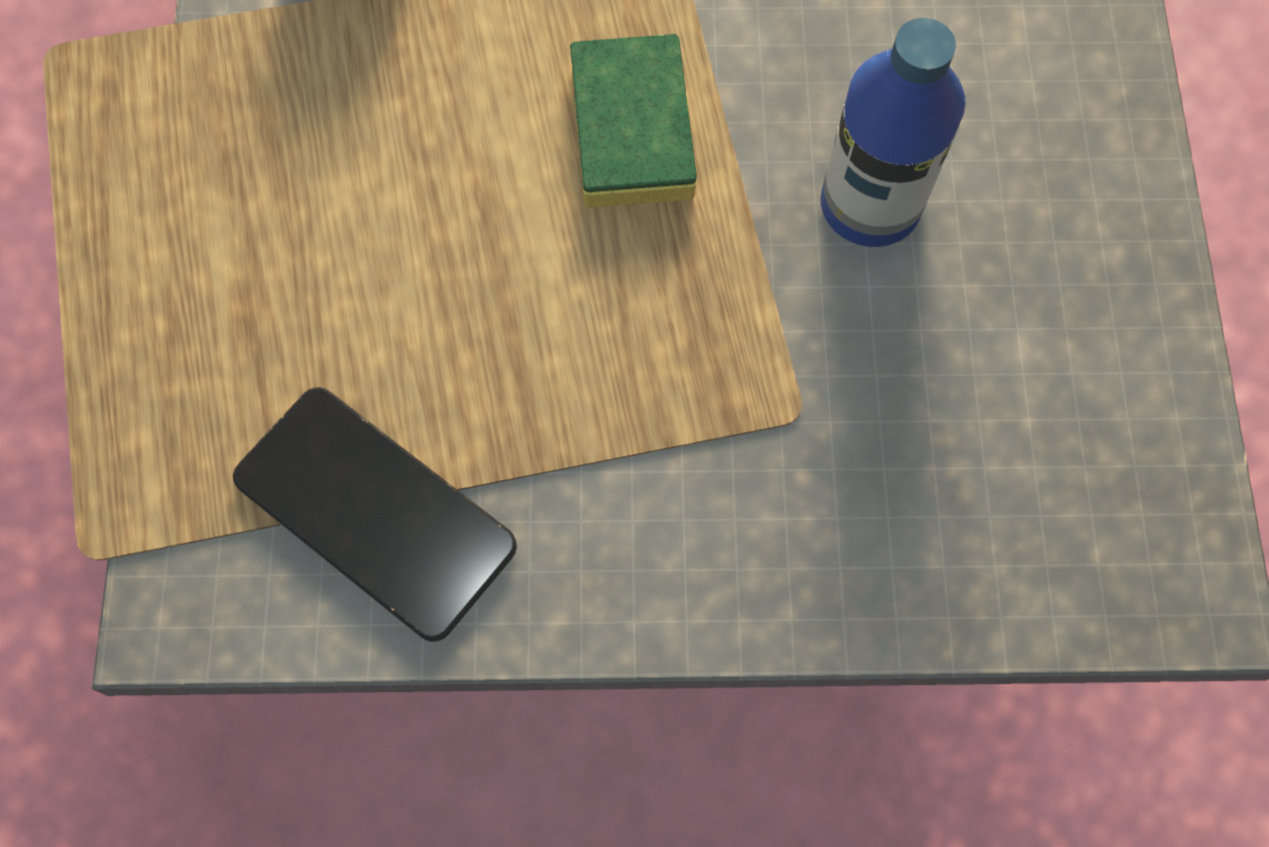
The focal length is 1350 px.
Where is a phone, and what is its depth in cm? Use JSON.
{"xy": [376, 513], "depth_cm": 73.2}
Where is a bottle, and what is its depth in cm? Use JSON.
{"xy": [893, 136], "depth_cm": 69.7}
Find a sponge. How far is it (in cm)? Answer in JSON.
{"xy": [633, 121], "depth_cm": 79.9}
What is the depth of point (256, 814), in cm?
131.8
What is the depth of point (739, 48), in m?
0.850
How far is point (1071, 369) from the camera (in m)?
0.776
